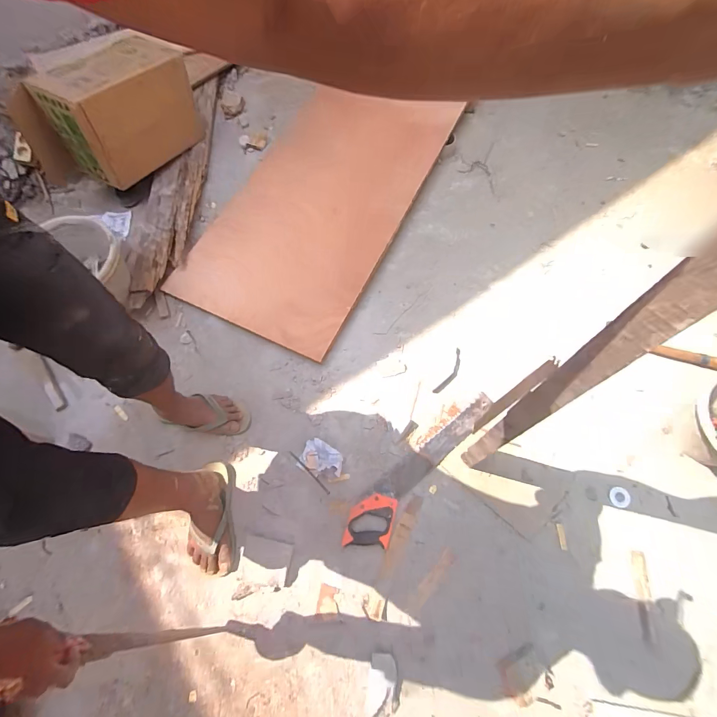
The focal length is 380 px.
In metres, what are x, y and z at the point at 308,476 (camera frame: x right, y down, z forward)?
(-0.139, 0.326, 1.044)

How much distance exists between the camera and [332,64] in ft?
0.62

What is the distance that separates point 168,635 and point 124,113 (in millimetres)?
1599

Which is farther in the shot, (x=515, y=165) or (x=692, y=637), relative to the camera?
(x=515, y=165)

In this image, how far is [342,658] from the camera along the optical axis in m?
0.90

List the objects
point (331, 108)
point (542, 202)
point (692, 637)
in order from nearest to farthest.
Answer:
point (692, 637), point (542, 202), point (331, 108)

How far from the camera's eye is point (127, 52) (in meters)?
1.29

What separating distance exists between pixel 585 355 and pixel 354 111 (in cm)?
160.5

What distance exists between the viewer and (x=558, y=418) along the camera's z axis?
1.09 m

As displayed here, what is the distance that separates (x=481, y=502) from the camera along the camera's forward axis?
3.332ft

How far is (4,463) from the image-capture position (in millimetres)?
527

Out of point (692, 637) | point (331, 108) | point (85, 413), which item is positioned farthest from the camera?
point (331, 108)

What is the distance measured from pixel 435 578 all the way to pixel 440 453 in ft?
1.02

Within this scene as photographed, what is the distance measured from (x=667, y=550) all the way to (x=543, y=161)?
1.37 metres

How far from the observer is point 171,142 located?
1.44m

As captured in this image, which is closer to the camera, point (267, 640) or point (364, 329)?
point (267, 640)

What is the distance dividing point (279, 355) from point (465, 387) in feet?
1.91

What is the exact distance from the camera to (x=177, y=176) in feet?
4.74

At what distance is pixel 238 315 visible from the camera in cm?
124.4

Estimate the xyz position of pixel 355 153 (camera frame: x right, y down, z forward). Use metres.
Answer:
(-0.013, -0.834, 1.533)

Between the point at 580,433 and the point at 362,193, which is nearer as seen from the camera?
the point at 580,433

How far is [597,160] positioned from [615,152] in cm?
7.9

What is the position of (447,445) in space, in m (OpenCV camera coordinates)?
(0.252, 0.248, 1.073)
